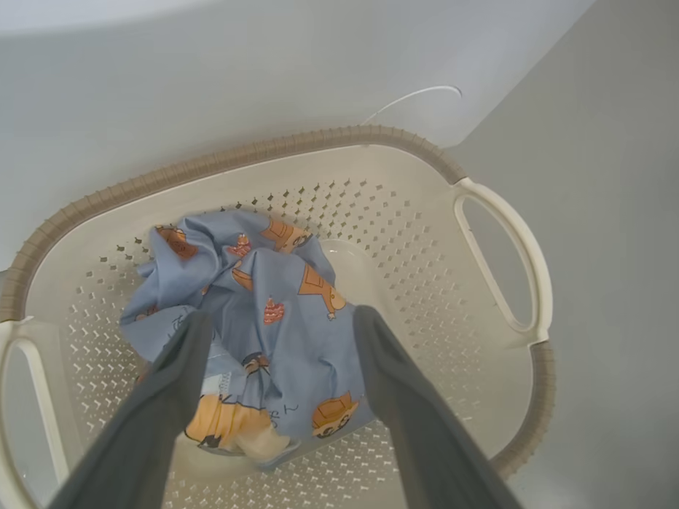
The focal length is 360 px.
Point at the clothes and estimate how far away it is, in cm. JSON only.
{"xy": [258, 291], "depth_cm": 22.7}
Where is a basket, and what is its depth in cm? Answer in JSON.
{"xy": [236, 156], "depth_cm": 22.1}
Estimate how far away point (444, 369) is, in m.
0.268
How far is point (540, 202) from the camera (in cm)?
39.0
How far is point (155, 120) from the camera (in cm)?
18.3
